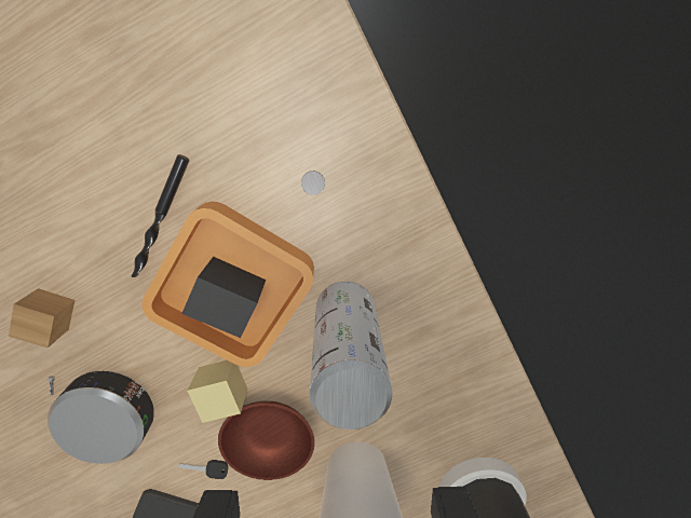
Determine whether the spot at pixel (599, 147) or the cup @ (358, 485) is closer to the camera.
the cup @ (358, 485)
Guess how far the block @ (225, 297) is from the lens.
34.3 centimetres
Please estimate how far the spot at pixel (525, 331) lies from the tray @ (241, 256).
99.0 centimetres
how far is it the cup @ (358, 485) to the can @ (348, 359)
18.7 centimetres
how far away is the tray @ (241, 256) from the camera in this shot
38.3 centimetres
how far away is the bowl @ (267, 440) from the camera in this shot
44.9 centimetres
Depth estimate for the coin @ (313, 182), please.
36.4 centimetres
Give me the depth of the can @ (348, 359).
27.5 centimetres
